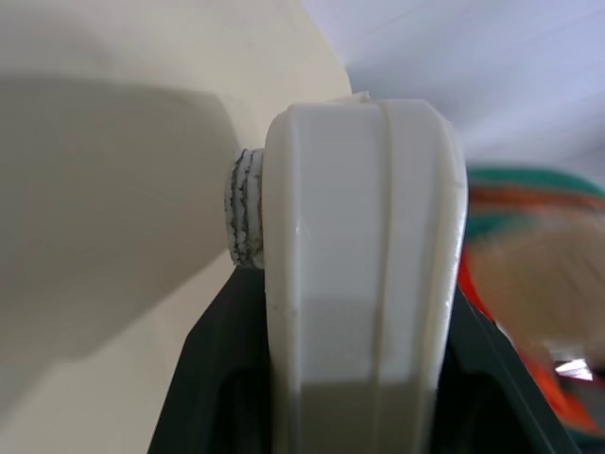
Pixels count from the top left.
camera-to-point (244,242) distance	7 cm.
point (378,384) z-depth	6 cm.
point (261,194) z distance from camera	6 cm.
